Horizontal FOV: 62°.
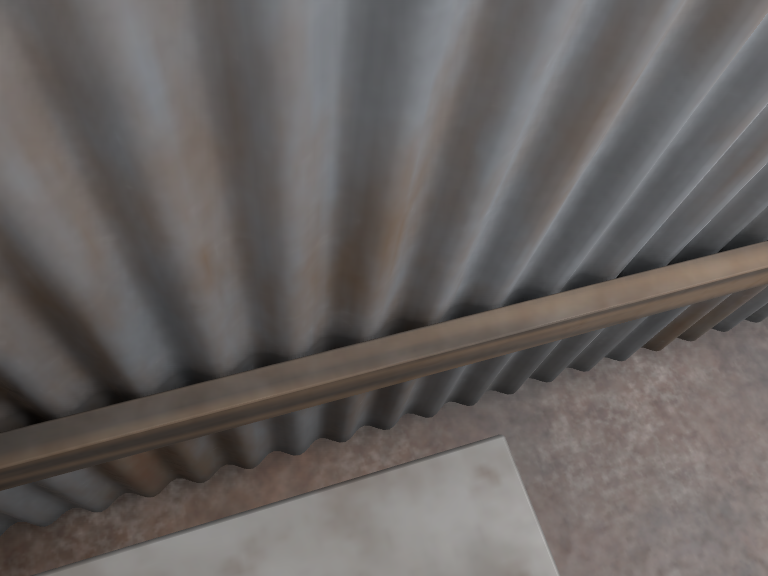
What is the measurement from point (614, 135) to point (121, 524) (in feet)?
2.85

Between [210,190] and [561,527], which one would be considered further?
[561,527]

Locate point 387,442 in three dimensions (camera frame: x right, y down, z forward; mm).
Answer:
(6, 255, 1059)

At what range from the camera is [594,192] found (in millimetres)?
576

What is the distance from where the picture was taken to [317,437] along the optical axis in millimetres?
1038

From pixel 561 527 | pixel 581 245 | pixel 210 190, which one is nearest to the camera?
pixel 210 190

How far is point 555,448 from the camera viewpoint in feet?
3.56

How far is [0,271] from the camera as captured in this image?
16.68 inches

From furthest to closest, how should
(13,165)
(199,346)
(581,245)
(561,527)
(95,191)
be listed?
(561,527), (581,245), (199,346), (95,191), (13,165)

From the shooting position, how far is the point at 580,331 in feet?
2.56

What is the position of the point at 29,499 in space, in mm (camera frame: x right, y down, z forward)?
(-466, 278, 844)

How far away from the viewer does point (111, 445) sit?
0.62 meters

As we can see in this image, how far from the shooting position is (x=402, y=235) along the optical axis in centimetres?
53.0

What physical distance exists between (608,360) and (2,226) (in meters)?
1.03

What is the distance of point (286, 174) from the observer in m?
0.40

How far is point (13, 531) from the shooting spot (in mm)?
939

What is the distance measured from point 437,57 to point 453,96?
0.06 m

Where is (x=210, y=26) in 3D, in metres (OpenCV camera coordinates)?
(-0.083, -0.126, 0.308)

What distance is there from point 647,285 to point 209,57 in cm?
59.6

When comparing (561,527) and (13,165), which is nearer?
(13,165)

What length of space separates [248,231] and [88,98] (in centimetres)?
16.7

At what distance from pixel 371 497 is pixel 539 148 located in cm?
33.5

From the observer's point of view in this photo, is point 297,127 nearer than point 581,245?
Yes
